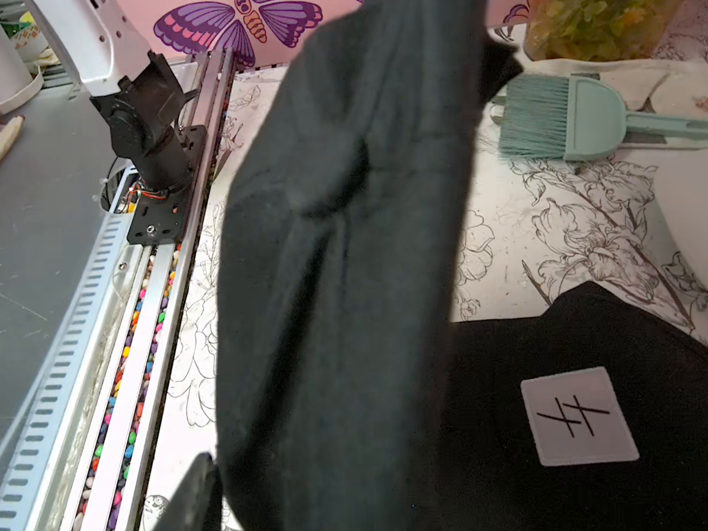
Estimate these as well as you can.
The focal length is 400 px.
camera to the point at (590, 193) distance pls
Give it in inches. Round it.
~18 inches
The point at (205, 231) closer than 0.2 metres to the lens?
no
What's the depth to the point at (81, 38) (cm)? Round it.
~32 centimetres
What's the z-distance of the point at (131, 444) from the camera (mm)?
~324 millimetres
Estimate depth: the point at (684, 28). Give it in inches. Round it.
~23 inches
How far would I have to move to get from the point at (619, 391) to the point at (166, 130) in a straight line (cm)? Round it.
~46 centimetres
